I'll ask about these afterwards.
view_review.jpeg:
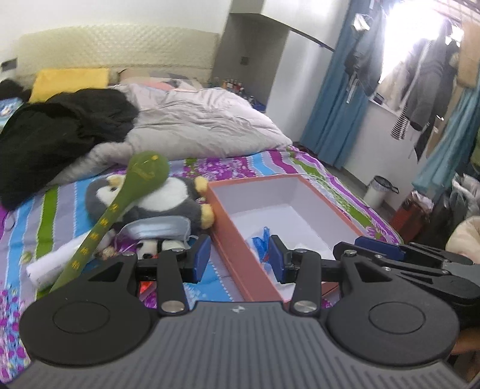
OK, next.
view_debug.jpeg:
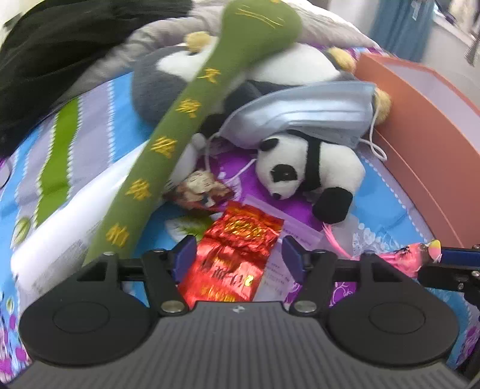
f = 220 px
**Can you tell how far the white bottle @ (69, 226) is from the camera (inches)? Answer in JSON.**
{"result_in": 5.5}

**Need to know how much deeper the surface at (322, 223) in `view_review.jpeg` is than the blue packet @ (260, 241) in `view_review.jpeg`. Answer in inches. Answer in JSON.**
{"result_in": 3.5}

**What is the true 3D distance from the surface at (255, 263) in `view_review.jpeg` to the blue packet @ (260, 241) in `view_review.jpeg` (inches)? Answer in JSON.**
{"result_in": 5.9}

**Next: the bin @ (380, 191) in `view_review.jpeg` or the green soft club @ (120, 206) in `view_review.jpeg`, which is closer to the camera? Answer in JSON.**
{"result": "green soft club"}

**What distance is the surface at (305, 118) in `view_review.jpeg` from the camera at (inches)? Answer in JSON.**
{"result_in": 97.0}

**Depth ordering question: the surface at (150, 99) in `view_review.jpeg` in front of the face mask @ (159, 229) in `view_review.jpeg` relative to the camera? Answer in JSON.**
{"result": false}

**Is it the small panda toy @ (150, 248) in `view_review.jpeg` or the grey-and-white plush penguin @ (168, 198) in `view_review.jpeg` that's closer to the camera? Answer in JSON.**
{"result": "small panda toy"}

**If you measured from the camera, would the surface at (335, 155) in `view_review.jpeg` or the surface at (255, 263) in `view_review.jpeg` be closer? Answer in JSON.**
{"result": "surface at (255, 263) in `view_review.jpeg`"}

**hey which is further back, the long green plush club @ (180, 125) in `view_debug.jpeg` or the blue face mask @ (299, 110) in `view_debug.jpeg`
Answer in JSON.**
{"result": "blue face mask"}

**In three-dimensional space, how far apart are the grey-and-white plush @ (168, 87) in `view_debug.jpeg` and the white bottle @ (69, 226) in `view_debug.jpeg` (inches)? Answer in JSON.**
{"result_in": 6.3}

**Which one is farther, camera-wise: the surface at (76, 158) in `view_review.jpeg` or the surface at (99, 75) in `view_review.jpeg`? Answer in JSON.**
{"result": "surface at (99, 75) in `view_review.jpeg`"}

